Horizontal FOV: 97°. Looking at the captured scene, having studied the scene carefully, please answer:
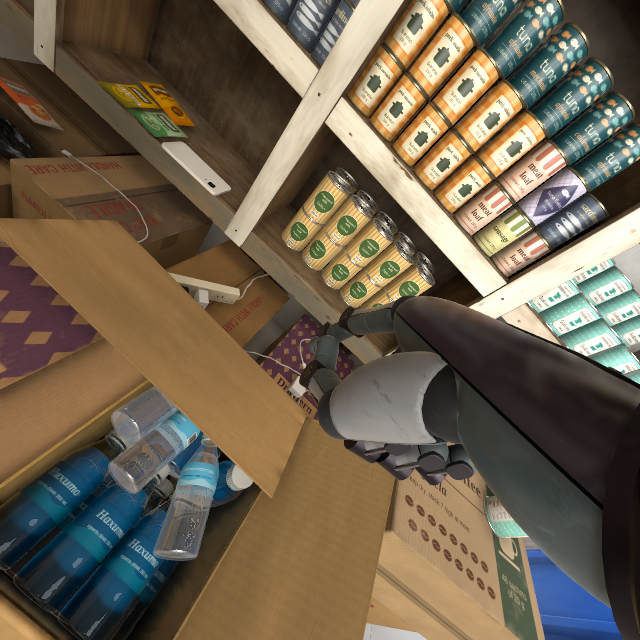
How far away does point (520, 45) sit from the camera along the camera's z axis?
41.9cm

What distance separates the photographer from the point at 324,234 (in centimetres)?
70.9

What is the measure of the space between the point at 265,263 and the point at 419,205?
38.8cm

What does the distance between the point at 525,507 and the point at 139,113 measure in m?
0.900

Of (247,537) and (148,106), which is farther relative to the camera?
(148,106)

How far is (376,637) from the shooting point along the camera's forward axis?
2.623 feet

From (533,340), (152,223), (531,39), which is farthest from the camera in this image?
(152,223)

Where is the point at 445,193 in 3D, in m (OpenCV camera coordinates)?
(0.241, -0.243, 0.538)

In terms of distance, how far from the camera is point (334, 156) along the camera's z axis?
2.542 ft

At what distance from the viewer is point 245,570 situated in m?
0.344

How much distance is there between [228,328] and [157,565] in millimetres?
499

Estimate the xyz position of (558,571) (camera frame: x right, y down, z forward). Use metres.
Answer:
(1.007, 1.062, 1.182)

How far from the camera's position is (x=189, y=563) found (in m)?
0.408

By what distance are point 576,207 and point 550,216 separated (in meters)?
0.040

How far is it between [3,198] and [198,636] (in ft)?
3.304

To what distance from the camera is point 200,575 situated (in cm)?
35.5

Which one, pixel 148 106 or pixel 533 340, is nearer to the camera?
pixel 533 340

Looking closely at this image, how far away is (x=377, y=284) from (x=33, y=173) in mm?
860

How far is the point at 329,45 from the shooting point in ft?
1.566

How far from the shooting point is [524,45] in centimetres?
41.9

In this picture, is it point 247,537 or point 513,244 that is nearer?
point 247,537

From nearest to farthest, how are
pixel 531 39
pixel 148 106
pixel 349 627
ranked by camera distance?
1. pixel 349 627
2. pixel 531 39
3. pixel 148 106

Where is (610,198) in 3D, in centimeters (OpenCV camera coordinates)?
(56.7, -23.7, 54.6)
